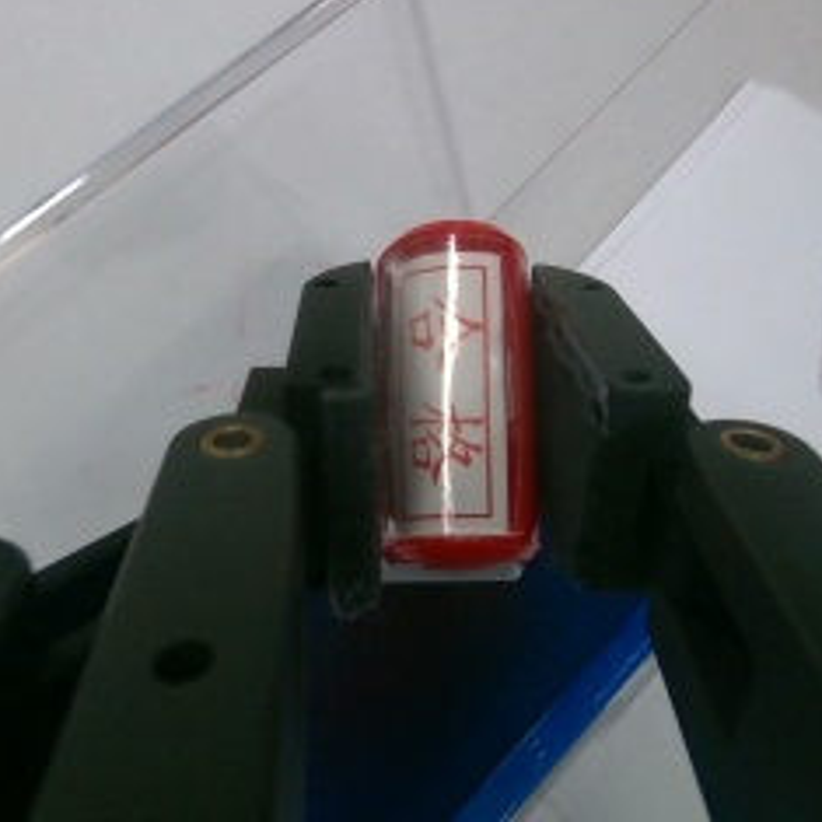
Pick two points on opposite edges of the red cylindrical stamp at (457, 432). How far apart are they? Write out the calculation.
Actual span ~ 4.9 cm
Edges: (453, 221), (460, 571)
Span in the image = sqrt((460 - 453)**2 + (571 - 221)**2) = 350 px
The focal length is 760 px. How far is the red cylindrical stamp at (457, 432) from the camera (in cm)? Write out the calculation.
Depth = focal length * actual span / span in the image = 760 * 4.9 / 350 = 10.6 cm
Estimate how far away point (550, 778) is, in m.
0.167
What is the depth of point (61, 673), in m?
0.066
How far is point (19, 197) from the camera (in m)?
0.218
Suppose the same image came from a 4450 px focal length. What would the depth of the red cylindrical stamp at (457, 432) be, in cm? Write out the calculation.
Depth = focal length * actual span / span in the image = 4450 * 4.9 / 350 = 62.3 cm
